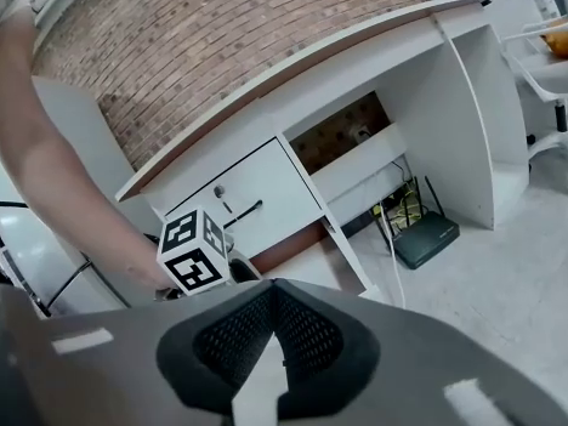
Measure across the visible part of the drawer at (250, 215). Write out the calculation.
Real size ≈ 18.5 cm
Endpoints: (223, 172), (270, 246)
Size in the image = √((270 - 223)² + (246 - 172)²) = 88 px
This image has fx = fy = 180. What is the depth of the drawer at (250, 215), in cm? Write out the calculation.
Depth = focal length × real size / size in the image = 180 × 18.5 / 88 = 37.8 cm
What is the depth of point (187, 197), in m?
0.357
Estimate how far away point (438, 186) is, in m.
0.601
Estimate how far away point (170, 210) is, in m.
0.364
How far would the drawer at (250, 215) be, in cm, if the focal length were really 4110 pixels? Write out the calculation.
Depth = focal length × real size / size in the image = 4110 × 18.5 / 88 = 864.0 cm
